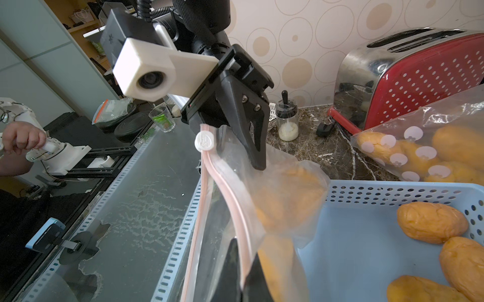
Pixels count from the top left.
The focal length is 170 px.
Taking its longest dimension, the small jar at 286,108 measures about 14.8 centimeters.
The physical width of the small jar at 286,108 comes out to 6.0 centimeters.
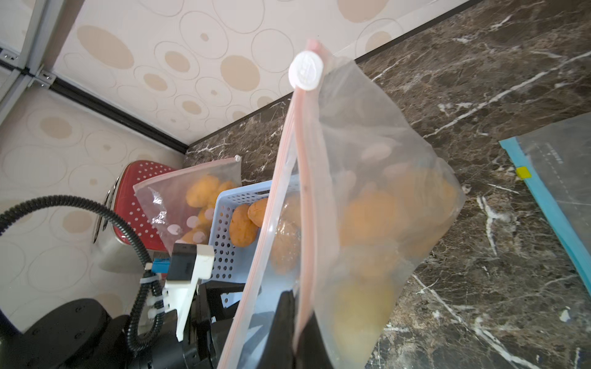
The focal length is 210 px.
Taking its longest dimension, the orange-tan oval potato at 243,229 measures about 7.6 centimeters.
The physical width of the orange-tan oval potato at 243,229 comes out to 5.4 centimeters.
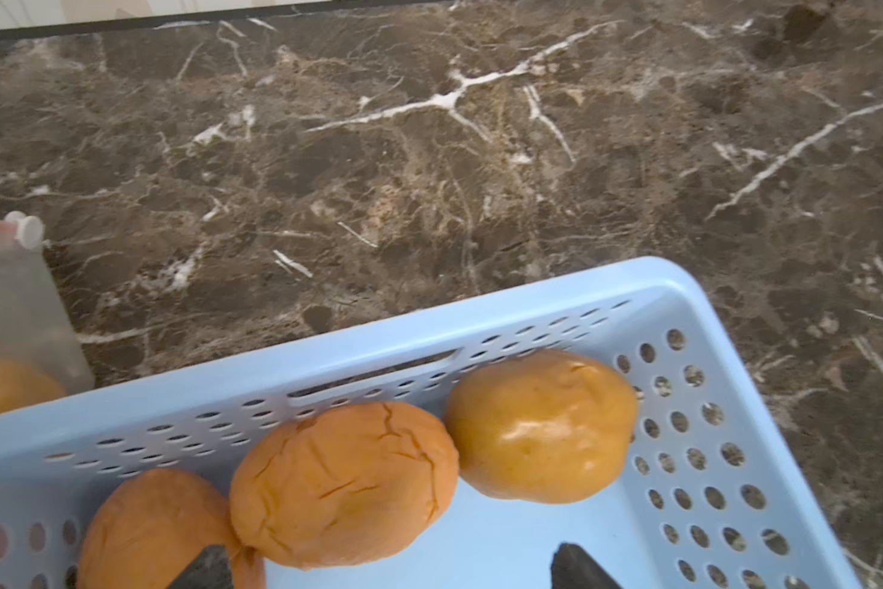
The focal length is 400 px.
The physical width of the smoother tan potato at 538,413 comes out to 7.5 centimeters.
